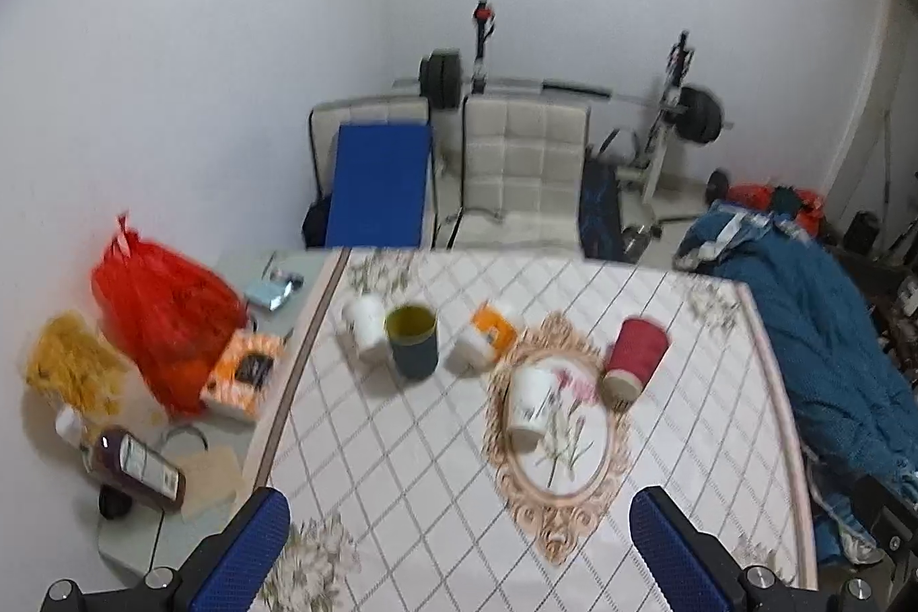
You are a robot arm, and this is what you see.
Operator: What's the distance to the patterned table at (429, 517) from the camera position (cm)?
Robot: It's 51.2cm away.
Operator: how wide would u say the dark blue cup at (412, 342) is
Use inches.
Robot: About 2.6in.
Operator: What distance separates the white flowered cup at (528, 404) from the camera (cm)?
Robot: 53.9cm or so.
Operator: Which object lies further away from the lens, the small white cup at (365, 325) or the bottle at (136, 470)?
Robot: The small white cup is further away.
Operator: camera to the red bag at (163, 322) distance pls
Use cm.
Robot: I'd say 52.4cm.
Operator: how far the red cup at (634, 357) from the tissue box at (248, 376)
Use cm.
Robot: It comes to 58.4cm.
